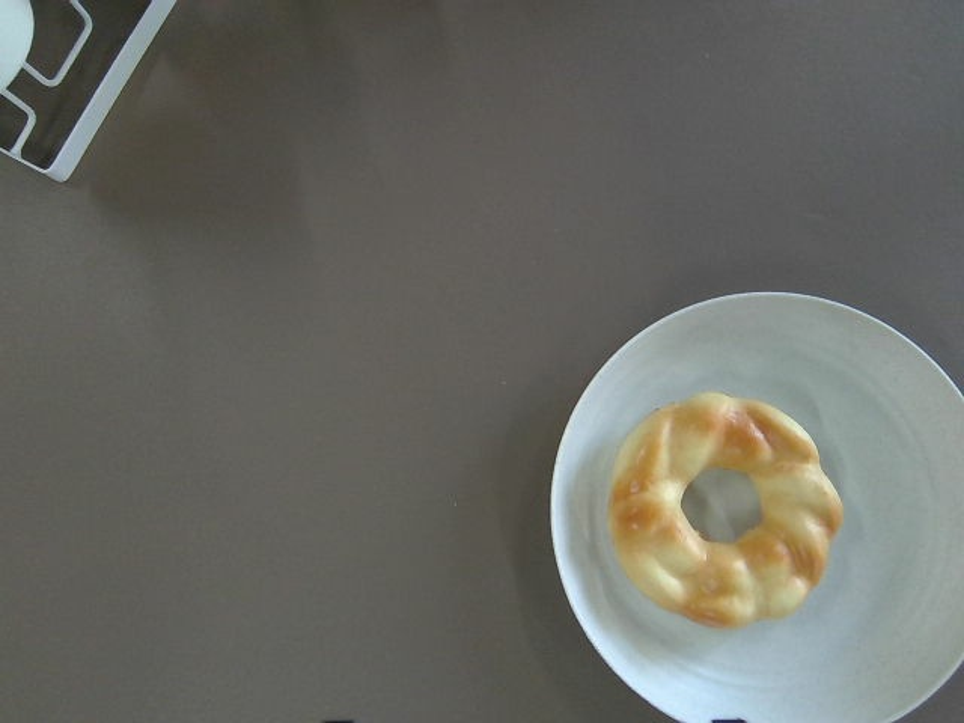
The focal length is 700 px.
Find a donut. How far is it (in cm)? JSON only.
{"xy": [755, 579], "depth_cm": 30.5}
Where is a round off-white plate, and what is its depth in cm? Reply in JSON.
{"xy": [871, 643], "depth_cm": 31.4}
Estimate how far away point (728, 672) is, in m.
0.317
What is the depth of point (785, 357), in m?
0.336
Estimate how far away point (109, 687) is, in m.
0.342
